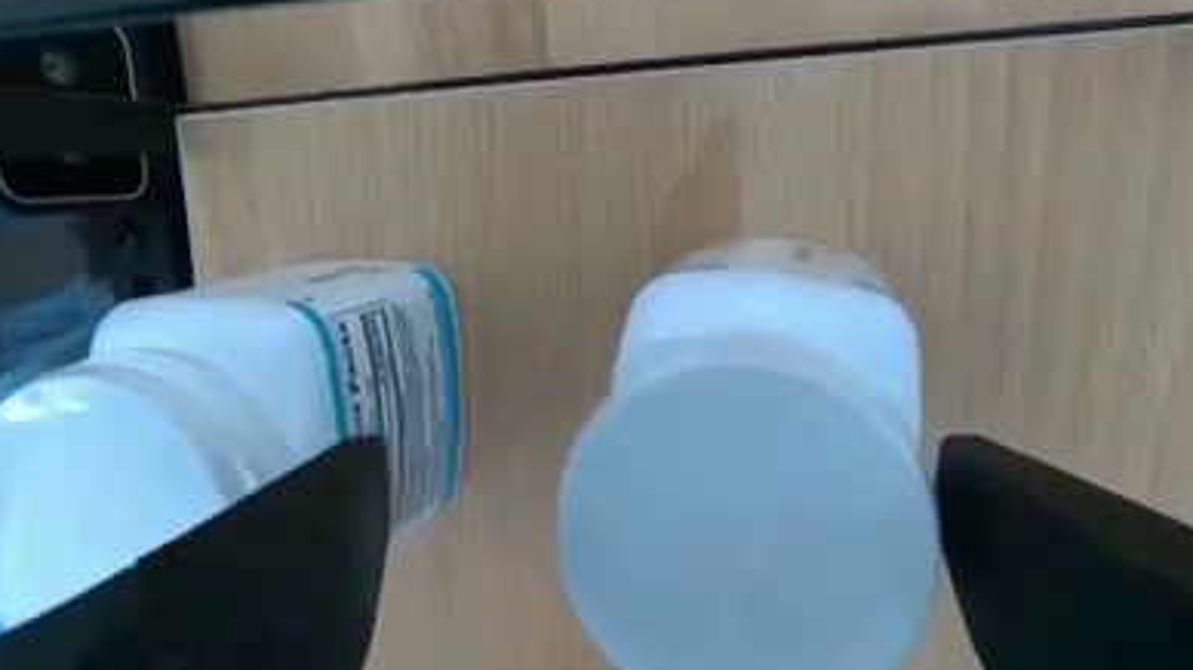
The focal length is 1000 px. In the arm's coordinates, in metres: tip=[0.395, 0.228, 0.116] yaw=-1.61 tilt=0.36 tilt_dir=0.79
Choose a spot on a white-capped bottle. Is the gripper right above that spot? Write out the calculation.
White-capped bottle: at (751, 524)
Where the gripper would land: (671, 474)
Offset right in the picture ≈ 0.010 m
Offset up in the picture ≈ -0.003 m
Picture right, in the arm's axes = (cos(yaw), sin(yaw)) = (cos(-1.61), sin(-1.61)) = (-0.039, -0.999)
Picture up, in the arm's axes = (-sin(yaw), cos(yaw)) = (0.999, -0.039)
Move = offset right × picture right + offset up × picture up = 0.010 × (-0.039, -0.999) + (-0.003) × (0.999, -0.039) = (-0.003, -0.010) m
Target = tip + move = (0.395, 0.228) + (-0.003, -0.010) = (0.392, 0.218) m
Length of the move = √((-0.003)² + (-0.010)²) = 0.010 m
Lined up (within 0.02 m)? 0.010 < 0.02, so yes
